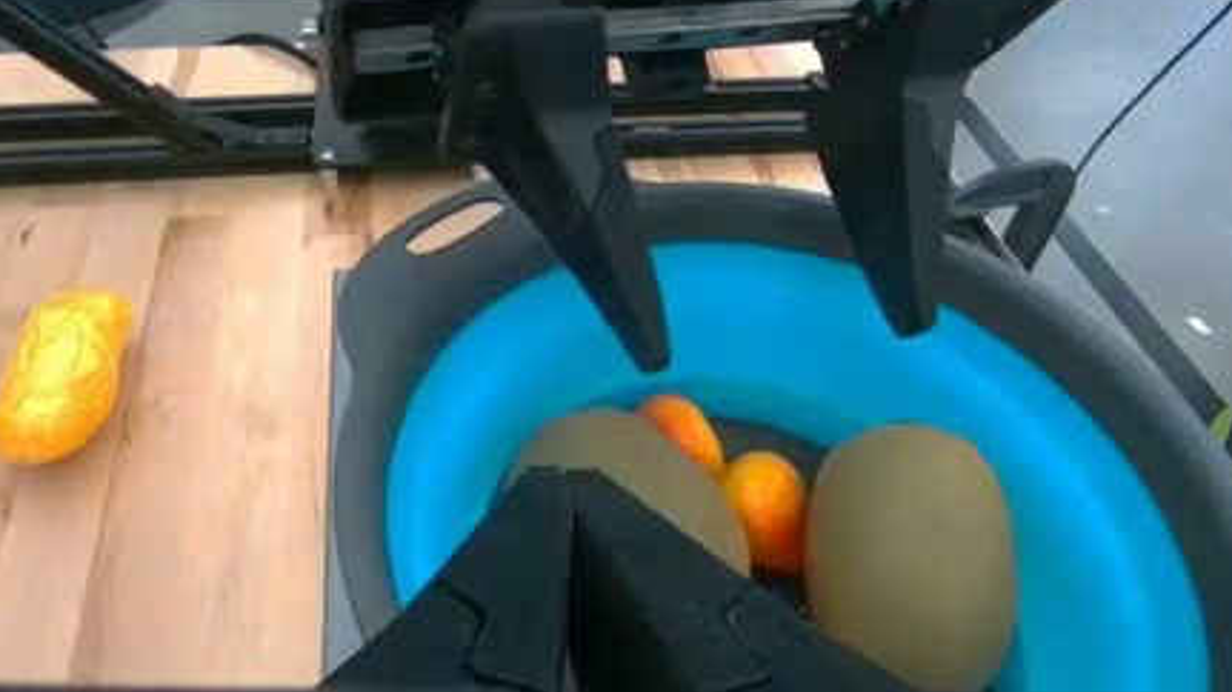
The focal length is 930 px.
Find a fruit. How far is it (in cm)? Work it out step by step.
Pixel: (673, 413)
Endpoints: (652, 397), (721, 453)
Apparent span = √((721 − 652)² + (453 − 397)²) = 89 px
True span ≈ 2.6 cm
Depth = focal length × true span ÷ apparent span = 930 × 2.6 ÷ 89 = 27.2 cm
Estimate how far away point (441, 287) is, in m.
0.242
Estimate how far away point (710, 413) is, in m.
0.292
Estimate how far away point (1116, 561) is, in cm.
21.6
